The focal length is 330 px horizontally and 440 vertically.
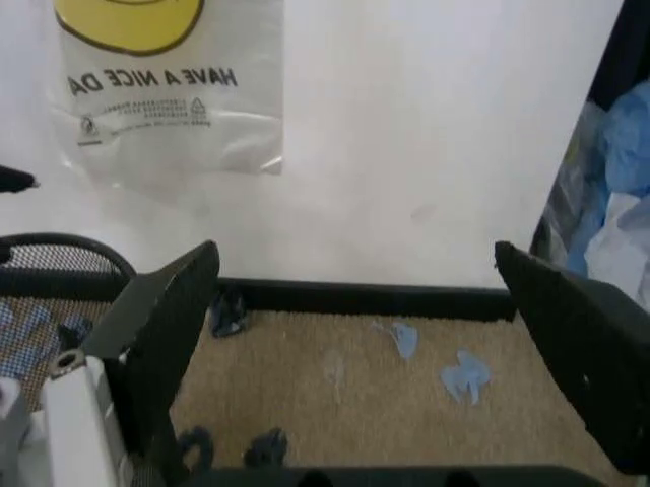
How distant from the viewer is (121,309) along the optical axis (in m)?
0.08

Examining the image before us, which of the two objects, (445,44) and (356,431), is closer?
(445,44)

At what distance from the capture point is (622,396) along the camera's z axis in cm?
7.2

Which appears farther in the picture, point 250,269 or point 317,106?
point 250,269

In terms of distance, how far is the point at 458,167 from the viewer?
1.454 feet

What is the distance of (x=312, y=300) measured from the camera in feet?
1.82

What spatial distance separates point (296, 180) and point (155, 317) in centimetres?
39.0

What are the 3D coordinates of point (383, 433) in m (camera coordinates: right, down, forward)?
(0.084, 0.191, 0.444)

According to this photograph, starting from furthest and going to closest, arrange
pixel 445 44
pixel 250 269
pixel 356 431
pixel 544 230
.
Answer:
pixel 544 230, pixel 250 269, pixel 356 431, pixel 445 44

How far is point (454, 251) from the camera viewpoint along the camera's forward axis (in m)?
0.51

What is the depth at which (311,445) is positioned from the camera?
0.43 meters

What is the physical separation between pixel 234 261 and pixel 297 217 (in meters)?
0.12

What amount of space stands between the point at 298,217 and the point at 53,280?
0.44m

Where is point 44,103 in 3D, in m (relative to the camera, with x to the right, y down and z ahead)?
(-0.357, -0.137, 0.419)

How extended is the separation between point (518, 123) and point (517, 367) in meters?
0.28

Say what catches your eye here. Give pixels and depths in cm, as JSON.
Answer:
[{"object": "wall", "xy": [428, 133], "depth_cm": 42.3}]

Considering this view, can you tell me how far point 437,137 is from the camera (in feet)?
1.39

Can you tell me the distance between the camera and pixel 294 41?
0.38 metres
